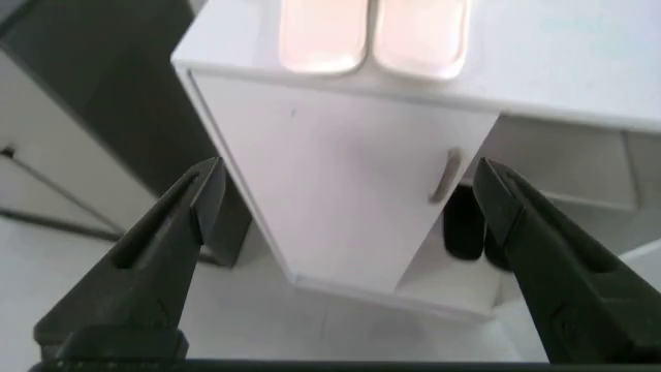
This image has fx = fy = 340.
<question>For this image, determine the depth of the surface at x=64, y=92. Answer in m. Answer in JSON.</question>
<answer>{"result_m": 0.447}</answer>
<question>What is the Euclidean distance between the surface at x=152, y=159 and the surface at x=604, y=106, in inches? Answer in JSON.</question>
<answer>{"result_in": 26.6}</answer>
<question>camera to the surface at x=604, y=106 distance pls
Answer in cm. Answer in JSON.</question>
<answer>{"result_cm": 29.2}</answer>
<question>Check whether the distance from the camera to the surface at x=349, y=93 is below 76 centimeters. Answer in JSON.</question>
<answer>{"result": true}</answer>
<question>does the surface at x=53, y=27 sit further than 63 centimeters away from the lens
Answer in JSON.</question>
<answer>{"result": false}</answer>
